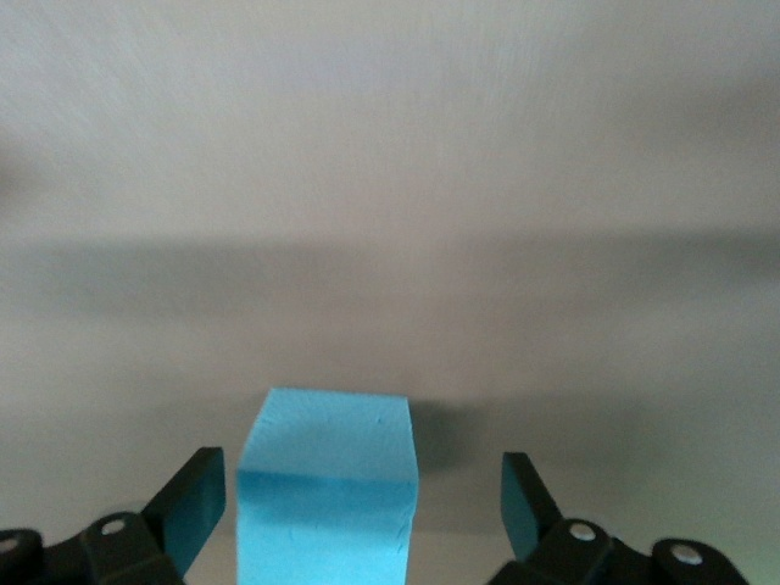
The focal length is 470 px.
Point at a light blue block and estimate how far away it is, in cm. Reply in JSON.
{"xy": [329, 480], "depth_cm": 14.6}
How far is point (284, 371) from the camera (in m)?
0.197
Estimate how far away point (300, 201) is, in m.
0.180
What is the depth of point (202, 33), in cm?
16.3
